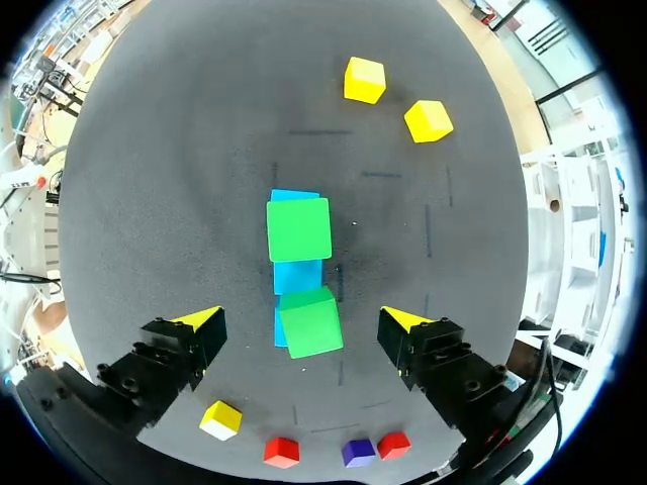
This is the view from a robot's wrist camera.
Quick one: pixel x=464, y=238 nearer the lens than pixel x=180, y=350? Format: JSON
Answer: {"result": false}
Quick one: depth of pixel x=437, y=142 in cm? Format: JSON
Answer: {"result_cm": 16.7}
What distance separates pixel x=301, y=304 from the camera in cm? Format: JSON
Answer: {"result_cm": 10.3}
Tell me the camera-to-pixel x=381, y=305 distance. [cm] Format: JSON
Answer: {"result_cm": 16.4}
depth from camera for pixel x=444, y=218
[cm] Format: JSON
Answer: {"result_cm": 16.7}
